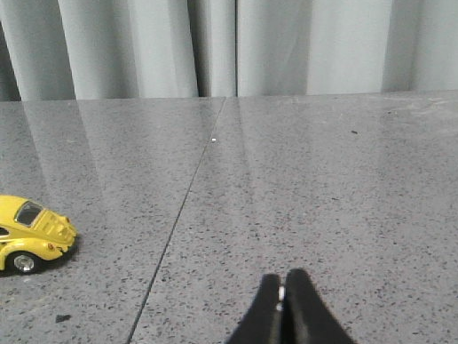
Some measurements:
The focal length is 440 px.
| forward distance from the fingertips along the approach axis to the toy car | 14 centimeters |
